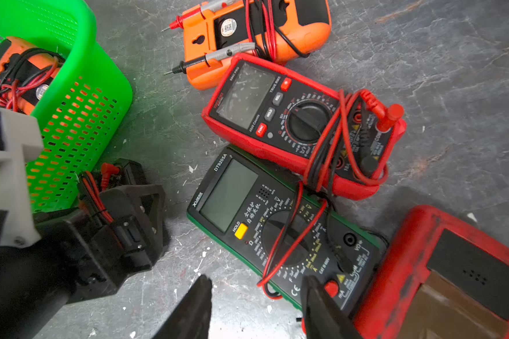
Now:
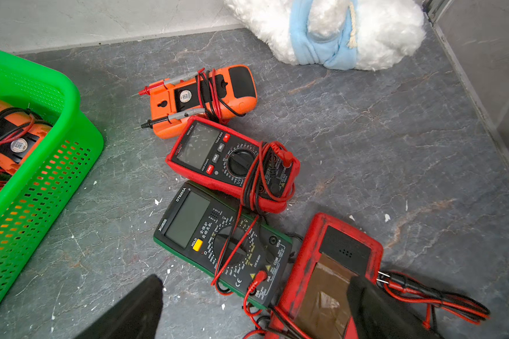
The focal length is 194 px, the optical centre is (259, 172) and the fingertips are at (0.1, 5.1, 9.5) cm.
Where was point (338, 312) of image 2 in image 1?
out of view
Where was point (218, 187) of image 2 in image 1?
[272, 156]
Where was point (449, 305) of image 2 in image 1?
out of view
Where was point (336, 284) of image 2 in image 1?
[456, 324]
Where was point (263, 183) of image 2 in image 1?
[348, 155]
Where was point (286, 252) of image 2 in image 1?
[370, 261]
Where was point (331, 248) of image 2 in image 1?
[448, 265]
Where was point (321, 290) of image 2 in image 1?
[428, 327]
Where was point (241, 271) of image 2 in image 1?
[299, 275]
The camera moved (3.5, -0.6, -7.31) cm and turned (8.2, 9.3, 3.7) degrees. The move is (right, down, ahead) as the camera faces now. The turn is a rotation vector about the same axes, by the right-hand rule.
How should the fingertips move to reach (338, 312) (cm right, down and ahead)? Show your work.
Same point in image 1: out of view, so can't triangulate
Depth ≈ 20.4 cm
Right of the camera ≈ 8.4 cm
Down from the camera ≈ 13.7 cm
From the fingertips = (right, down, depth) - fingertips = (8.4, 13.7, 20.4) - (0.1, 5.1, 9.5) = (8.3, 8.6, 10.9) cm
Between the fingers? no
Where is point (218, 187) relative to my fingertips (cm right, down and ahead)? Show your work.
Same point in image 1: (272, 156)
Lens distortion: small
Corrected for the turn = (272, 156) rotated by (-8.2, -9.3, -3.7) degrees = (240, 184)
Disparity in x = 240 - 218 = 22 px
Pixels from centre = 240 - 259 = -19 px
Depth = (focal length · move right - pixels from centre · move ahead) / disparity = (194 · 3.5 - (-19) · (-7.31)) / 22 = (679 - 138.89) / 22 = 540.11 / 22 = 24.6 cm
Right of the camera ≈ -5.1 cm
Down from the camera ≈ 1.7 cm
From the fingertips = (right, down, depth) - fingertips = (-5.1, 1.7, 24.6) - (0.1, 5.1, 9.5) = (-5.2, -3.4, 15.1) cm
Between the fingers? no
